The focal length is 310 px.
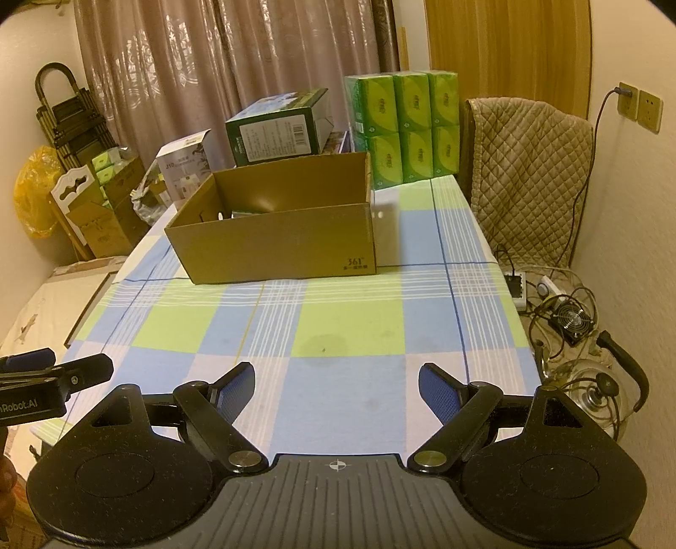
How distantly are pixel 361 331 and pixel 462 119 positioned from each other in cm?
62.4

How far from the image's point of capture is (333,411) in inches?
13.31

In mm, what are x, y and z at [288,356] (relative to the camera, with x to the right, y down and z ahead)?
(-63, 83, 403)

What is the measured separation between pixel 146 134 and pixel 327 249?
1826 mm

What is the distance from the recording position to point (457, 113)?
2.017 feet

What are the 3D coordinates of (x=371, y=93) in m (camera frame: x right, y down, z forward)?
(0.070, -0.405, 0.551)

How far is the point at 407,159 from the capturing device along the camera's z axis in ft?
2.190

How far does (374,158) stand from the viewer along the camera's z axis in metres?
0.648

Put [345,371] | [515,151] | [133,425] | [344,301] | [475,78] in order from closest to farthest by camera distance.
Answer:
[133,425] → [345,371] → [344,301] → [475,78] → [515,151]

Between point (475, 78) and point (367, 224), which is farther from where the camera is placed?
point (475, 78)

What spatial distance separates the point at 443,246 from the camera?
1.716 feet

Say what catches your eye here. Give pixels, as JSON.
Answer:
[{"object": "glass kettle", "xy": [592, 380]}]

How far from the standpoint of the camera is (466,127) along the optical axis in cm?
68.0

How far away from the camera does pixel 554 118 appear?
60.6 centimetres

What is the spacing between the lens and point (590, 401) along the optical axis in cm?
38.9

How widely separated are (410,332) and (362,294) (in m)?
0.100

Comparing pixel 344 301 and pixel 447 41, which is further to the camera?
pixel 447 41

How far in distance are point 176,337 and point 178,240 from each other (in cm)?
15.8
